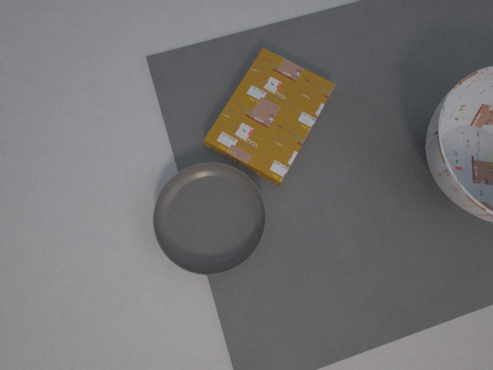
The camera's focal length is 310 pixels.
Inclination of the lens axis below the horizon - 77°
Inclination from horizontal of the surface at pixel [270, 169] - 0°
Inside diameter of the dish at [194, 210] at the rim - 4.4 inches
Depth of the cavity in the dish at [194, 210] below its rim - 0.6 inches
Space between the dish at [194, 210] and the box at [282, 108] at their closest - 0.4 inches
